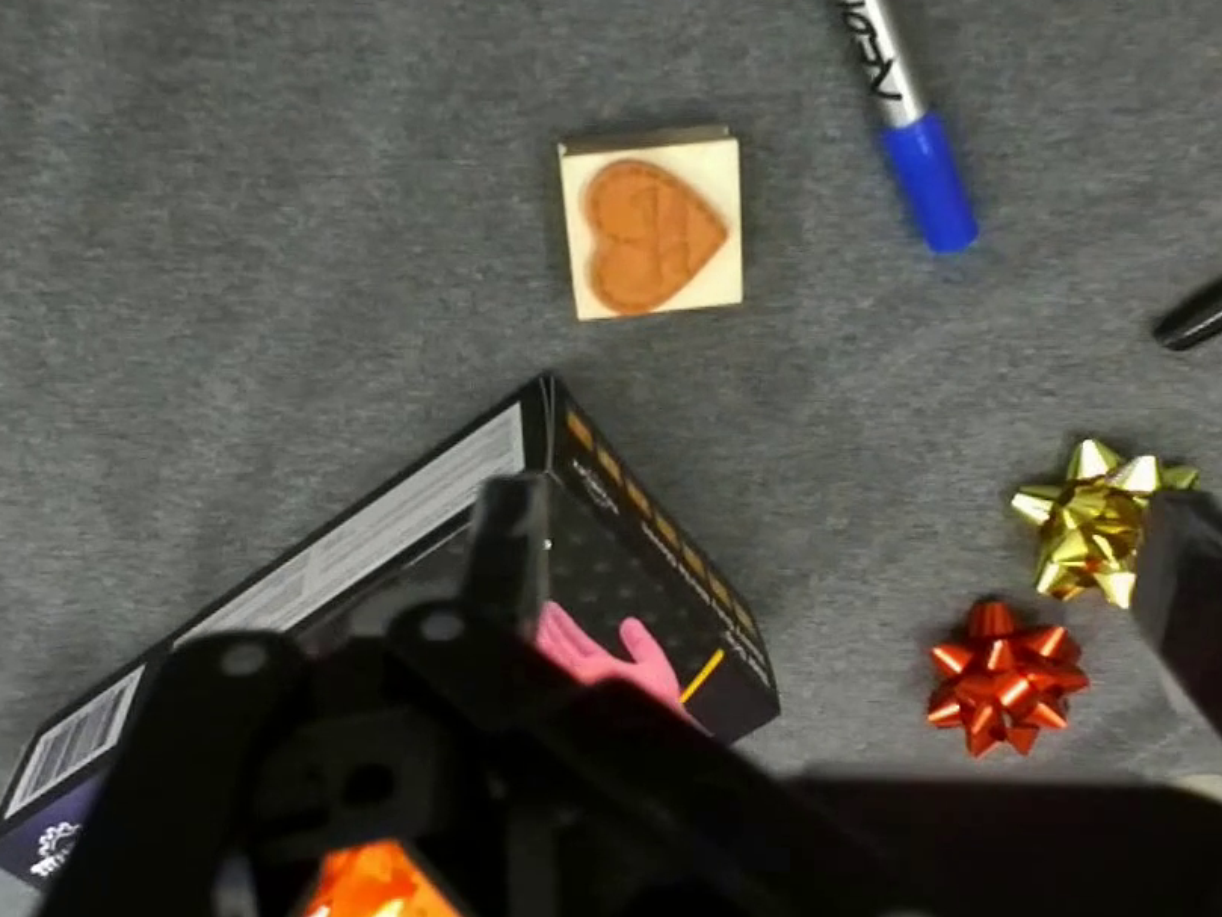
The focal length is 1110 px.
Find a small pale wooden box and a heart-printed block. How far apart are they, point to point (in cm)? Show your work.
Small pale wooden box: pixel (695, 153), depth ≈ 32.3 cm
Heart-printed block: pixel (654, 221), depth ≈ 32.7 cm
Gap in the image plane ≈ 2.2 cm
Depth gap = 32.7 − 32.3 = 0.4 cm
Distance = √(gap in the image plane² + depth gap²) = √(2.2² + 0.4²) = 2.2 cm
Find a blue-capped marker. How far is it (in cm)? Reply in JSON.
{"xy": [917, 145], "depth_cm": 33.0}
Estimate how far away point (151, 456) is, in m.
0.363
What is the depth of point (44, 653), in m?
0.397
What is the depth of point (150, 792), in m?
0.090
